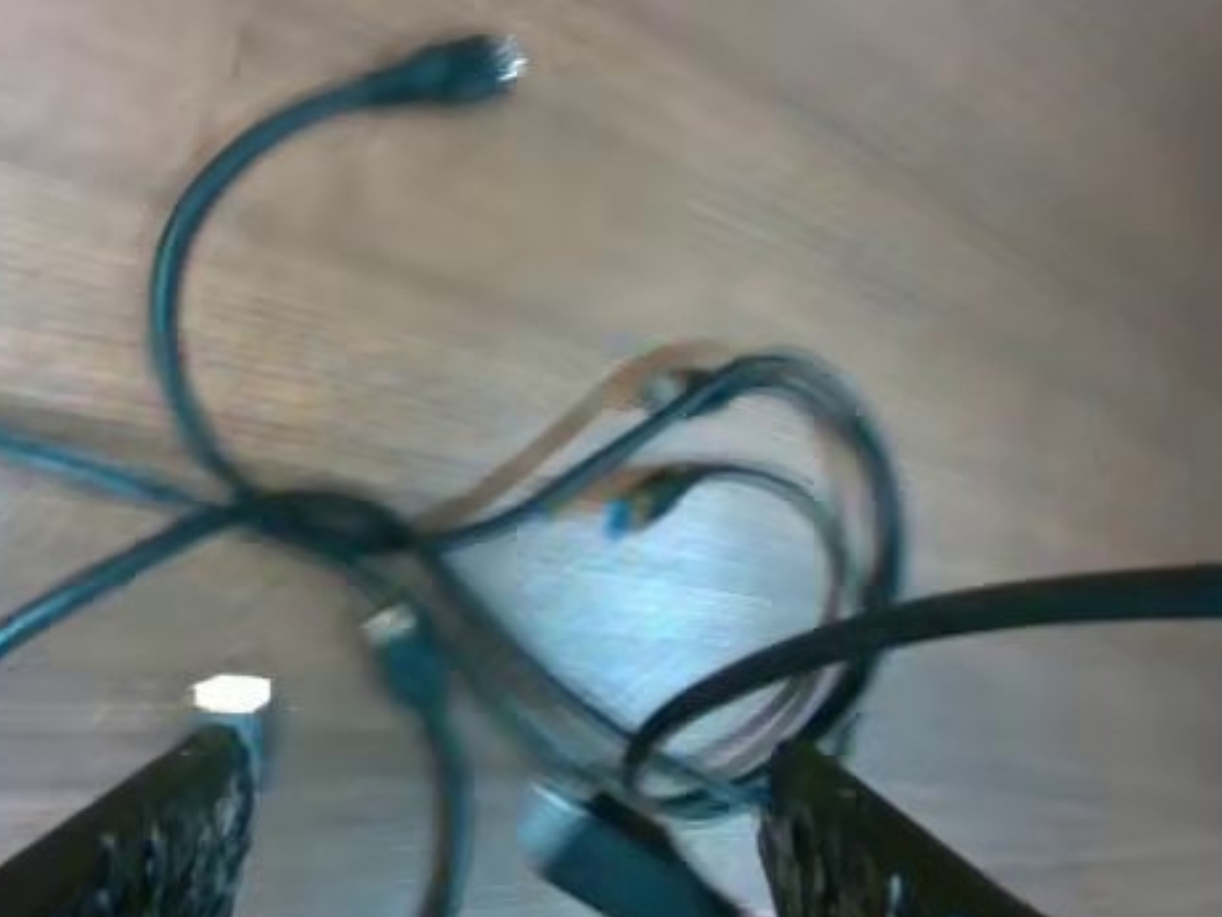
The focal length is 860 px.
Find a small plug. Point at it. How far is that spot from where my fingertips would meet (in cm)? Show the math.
Where the fingertips would meet: pixel (509, 775), depth ≈ 9.5 cm
Small plug: pixel (459, 70), depth ≈ 23.3 cm
Ahead = object depth − fingertip depth = 23.3 − 9.5 = 13.8 cm
Right of the fingertips ≈ -1.5 cm
Down from the fingertips ≈ -14.3 cm
Straight-line distance = √(ahead² + right² + down²) = √(13.8² + (-1.5)² + (-14.3)²) = 19.9 cm
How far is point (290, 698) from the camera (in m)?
0.21
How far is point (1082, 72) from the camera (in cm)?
41.2
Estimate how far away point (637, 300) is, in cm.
26.8
